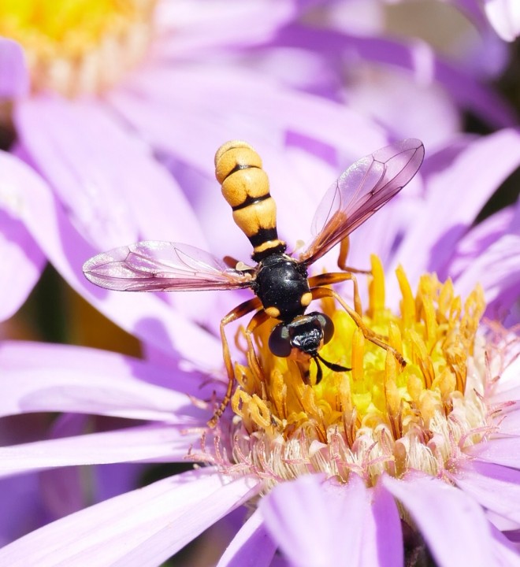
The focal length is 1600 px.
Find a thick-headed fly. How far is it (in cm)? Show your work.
Location: (269, 254)
Edge pixels: (99, 285), (421, 162)
Span in the image = √((421 - 99)² + (285 - 162)²) = 345 px
Actual span ≈ 1.5 cm
Depth = focal length · actual span / span in the image = 1600 · 1.5 / 345 = 7.0 cm
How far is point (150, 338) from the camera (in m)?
0.072
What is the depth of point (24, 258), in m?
0.071
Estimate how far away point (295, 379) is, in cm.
6.7
